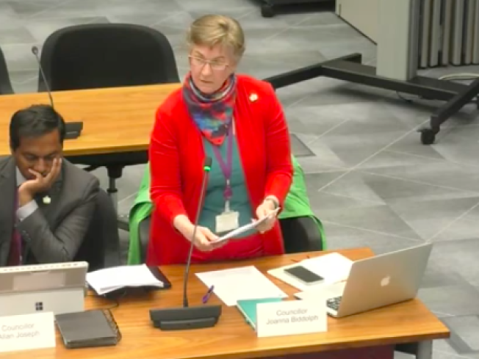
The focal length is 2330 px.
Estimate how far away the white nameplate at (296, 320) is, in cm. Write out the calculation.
Endpoints: (256, 320), (327, 315)
Actual span ≈ 20.3 cm
Span in the image = √((327 − 256)² + (320 − 315)²) = 71 px
Depth = focal length × actual span ÷ span in the image = 2330 × 20.3 ÷ 71 = 666.2 cm
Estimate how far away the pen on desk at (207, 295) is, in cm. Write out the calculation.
Endpoints: (213, 285), (202, 303)
Actual span ≈ 6.5 cm
Span in the image = √((213 − 202)² + (303 − 285)²) = 21 px
Depth = focal length × actual span ÷ span in the image = 2330 × 6.5 ÷ 21 = 721.2 cm
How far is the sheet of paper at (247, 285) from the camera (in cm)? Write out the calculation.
Endpoints: (195, 274), (287, 296)
Actual span ≈ 29.7 cm
Span in the image = √((287 − 195)² + (296 − 274)²) = 95 px
Depth = focal length × actual span ÷ span in the image = 2330 × 29.7 ÷ 95 = 728.4 cm
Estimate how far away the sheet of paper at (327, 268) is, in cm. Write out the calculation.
Endpoints: (300, 262), (353, 262)
Actual span ≈ 17.1 cm
Span in the image = 353 − 300 = 53 px
Depth = focal length × actual span ÷ span in the image = 2330 × 17.1 ÷ 53 = 751.8 cm
